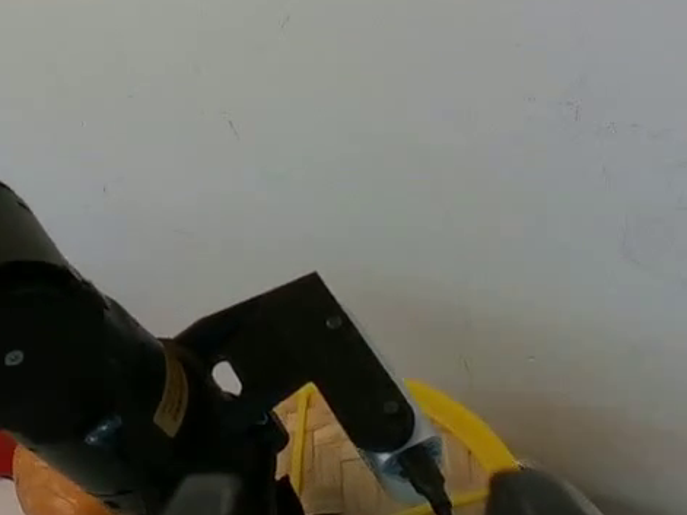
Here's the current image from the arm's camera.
**Question:** i need the depth for the spot at column 658, row 460
No need to be exact.
**Answer:** 730 mm

**Question:** i need the depth for the spot at column 184, row 289
No need to be exact.
**Answer:** 823 mm

**Question:** i need the depth for the spot at column 556, row 321
No need to be exact.
**Answer:** 701 mm

**Question:** i need the depth for the spot at column 422, row 307
No need to be exact.
**Answer:** 739 mm

**Question:** i need the depth for the spot at column 541, row 229
No need to be exact.
**Answer:** 667 mm

**Question:** i need the depth for the spot at column 486, row 416
No need to be exact.
**Answer:** 770 mm

